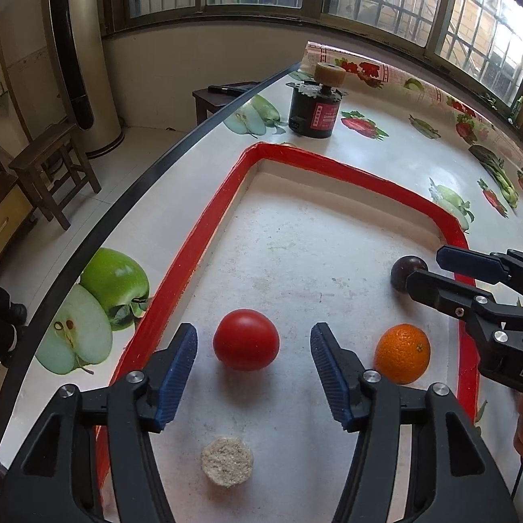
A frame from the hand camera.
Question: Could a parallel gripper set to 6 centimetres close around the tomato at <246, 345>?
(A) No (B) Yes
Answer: (B) Yes

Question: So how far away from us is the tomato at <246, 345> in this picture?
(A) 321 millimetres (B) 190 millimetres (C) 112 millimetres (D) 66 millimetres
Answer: (C) 112 millimetres

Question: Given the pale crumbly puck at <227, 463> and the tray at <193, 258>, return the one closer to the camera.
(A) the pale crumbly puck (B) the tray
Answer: (A) the pale crumbly puck

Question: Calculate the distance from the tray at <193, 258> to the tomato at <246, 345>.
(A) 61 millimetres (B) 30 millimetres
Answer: (A) 61 millimetres

